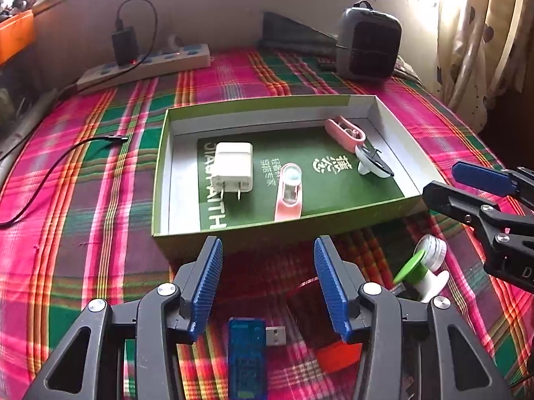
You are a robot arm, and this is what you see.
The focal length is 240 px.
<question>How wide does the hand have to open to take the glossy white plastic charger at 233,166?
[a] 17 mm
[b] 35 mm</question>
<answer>b</answer>
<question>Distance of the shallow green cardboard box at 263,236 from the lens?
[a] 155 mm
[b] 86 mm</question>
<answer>a</answer>
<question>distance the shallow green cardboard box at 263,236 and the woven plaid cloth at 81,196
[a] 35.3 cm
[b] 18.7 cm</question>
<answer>b</answer>
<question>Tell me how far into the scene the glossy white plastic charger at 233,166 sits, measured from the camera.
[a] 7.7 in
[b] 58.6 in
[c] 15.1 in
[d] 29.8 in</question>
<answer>a</answer>
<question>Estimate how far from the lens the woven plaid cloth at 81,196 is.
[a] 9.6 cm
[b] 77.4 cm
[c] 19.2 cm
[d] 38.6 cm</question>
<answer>c</answer>
